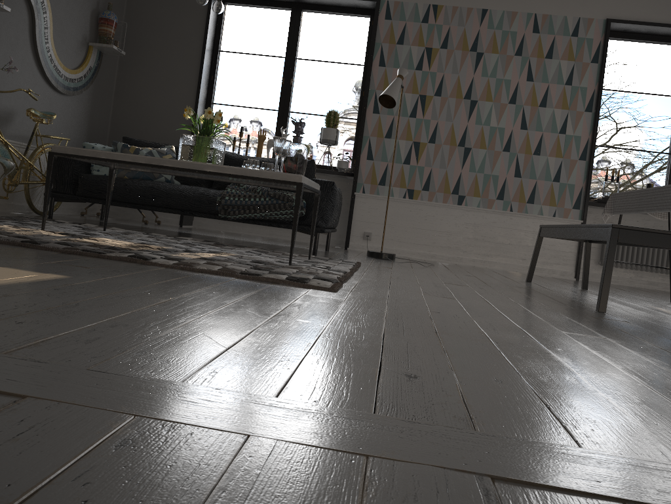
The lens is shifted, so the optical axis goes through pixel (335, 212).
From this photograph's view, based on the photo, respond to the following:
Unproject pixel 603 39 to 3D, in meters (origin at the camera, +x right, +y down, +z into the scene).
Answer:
(2.68, -1.73, 5.80)

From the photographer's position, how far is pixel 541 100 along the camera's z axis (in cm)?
585

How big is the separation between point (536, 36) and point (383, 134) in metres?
1.83

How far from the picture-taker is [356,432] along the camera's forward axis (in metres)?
0.82

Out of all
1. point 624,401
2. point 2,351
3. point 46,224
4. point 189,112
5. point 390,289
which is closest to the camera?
point 2,351

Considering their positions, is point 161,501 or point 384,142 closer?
point 161,501

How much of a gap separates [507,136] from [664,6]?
198 cm

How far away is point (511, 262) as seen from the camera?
584cm

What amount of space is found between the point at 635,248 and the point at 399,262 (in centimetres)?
274

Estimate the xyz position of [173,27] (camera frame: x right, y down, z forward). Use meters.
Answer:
(-1.75, -1.99, 6.28)

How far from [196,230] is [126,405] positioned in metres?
5.18

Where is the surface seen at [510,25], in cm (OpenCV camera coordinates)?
(178, -190, 590)

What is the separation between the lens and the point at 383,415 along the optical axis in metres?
0.92

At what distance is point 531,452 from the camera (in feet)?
2.73

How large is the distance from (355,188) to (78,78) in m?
2.90

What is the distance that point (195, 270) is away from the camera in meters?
2.45

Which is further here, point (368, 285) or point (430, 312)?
point (368, 285)

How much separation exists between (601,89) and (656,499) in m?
5.73

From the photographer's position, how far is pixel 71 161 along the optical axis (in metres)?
4.62

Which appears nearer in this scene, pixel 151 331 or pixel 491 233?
pixel 151 331

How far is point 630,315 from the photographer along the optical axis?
300cm

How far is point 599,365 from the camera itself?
61.1 inches

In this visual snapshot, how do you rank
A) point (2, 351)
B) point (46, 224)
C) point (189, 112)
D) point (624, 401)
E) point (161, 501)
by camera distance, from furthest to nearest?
1. point (46, 224)
2. point (189, 112)
3. point (624, 401)
4. point (2, 351)
5. point (161, 501)
